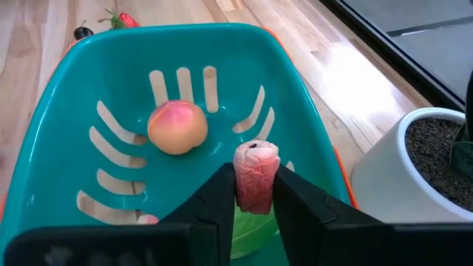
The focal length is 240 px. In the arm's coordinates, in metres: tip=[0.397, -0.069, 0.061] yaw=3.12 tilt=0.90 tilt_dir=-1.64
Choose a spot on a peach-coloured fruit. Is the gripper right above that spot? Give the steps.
Peach-coloured fruit: pixel (176, 128)
Spot straight below the gripper: (253, 173)
Error right in the image ≈ -0.051 m
Error up in the image ≈ 0.066 m
Image right, in the arm's axes = (cos(yaw), sin(yaw)) = (cos(3.12), sin(3.12)) = (-1.000, 0.022)
Image up, in the arm's axes = (-sin(yaw), cos(yaw)) = (-0.022, -1.000)
Move = error right × image right + error up × image up = -0.051 × (-1.000, 0.022) + 0.066 × (-0.022, -1.000) = (0.050, -0.067) m
Goal = tip + move = (0.397, -0.069) + (0.050, -0.067) = (0.447, -0.136) m
Distance to move = √(0.050² + (-0.067)²) = 0.084 m
Lined up (within 0.02 m)? 0.084 ≥ 0.02, so no
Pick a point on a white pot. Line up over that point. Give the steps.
White pot: pixel (421, 158)
Spot straight below the gripper: (253, 173)
Error right in the image ≈ 0.125 m
Error up in the image ≈ 0.030 m
Image right, in the arm's axes = (cos(yaw), sin(yaw)) = (cos(3.12), sin(3.12)) = (-1.000, 0.022)
Image up, in the arm's axes = (-sin(yaw), cos(yaw)) = (-0.022, -1.000)
Move = error right × image right + error up × image up = 0.125 × (-1.000, 0.022) + 0.030 × (-0.022, -1.000) = (-0.126, -0.027) m
Goal = tip + move = (0.397, -0.069) + (-0.126, -0.027) = (0.271, -0.096) m
Distance to move = √((-0.126)² + (-0.027)²) = 0.129 m
Lined up before moving (within 0.02 m)? 0.129 ≥ 0.02, so no
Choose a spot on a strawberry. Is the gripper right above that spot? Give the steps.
Strawberry: pixel (127, 18)
Spot straight below the gripper: (253, 173)
Error right in the image ≈ -0.142 m
Error up in the image ≈ 0.253 m
Image right, in the arm's axes = (cos(yaw), sin(yaw)) = (cos(3.12), sin(3.12)) = (-1.000, 0.022)
Image up, in the arm's axes = (-sin(yaw), cos(yaw)) = (-0.022, -1.000)
Move = error right × image right + error up × image up = -0.142 × (-1.000, 0.022) + 0.253 × (-0.022, -1.000) = (0.136, -0.256) m
Goal = tip + move = (0.397, -0.069) + (0.136, -0.256) = (0.533, -0.325) m
Distance to move = √(0.136² + (-0.256)²) = 0.290 m
Lined up (within 0.02 m)? 0.290 ≥ 0.02, so no
